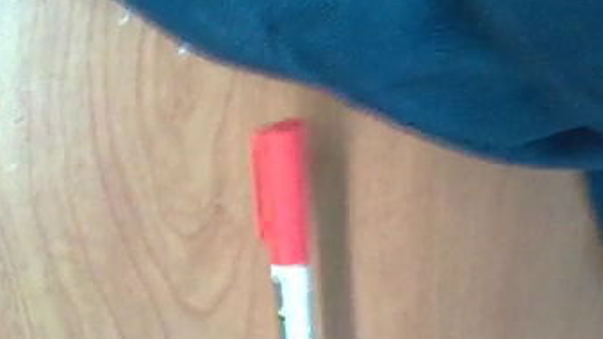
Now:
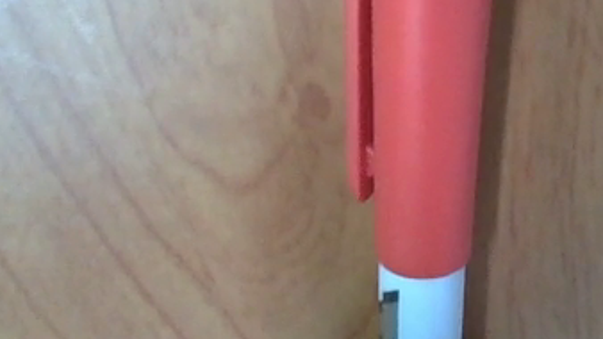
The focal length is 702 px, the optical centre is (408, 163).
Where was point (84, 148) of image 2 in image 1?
[131, 219]
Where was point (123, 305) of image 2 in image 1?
[130, 280]
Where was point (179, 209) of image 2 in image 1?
[162, 243]
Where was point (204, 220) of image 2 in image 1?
[170, 248]
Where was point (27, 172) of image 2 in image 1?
[107, 225]
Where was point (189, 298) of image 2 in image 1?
[158, 279]
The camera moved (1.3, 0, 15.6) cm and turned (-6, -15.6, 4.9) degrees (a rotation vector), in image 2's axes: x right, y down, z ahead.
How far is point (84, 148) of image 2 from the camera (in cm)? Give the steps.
In image 1: (131, 219)
Lens distortion: small
Without the rotation = (131, 219) rotated by (6, 15.6, -4.9) degrees = (338, 158)
Parallax in x = 338 - 84 = 254 px
Pixels from centre = 338 - 408 = -70 px
Depth = (focal length * move right - pixels from centre * move ahead) / parallax = (702 * 1.3 - (-70) * 15.6) / 254 = (912.6 - (-1092)) / 254 = 2004.6 / 254 = 7.9 cm
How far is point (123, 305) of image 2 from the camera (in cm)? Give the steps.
In image 1: (130, 280)
Lens distortion: small
Without the rotation = (130, 280) rotated by (6, 15.6, -4.9) degrees = (343, 214)
Parallax in x = 343 - 123 = 220 px
Pixels from centre = 343 - 408 = -65 px
Depth = (focal length * move right - pixels from centre * move ahead) / parallax = (702 * 1.3 - (-65) * 15.6) / 220 = (912.6 - (-1014)) / 220 = 1926.6 / 220 = 8.8 cm
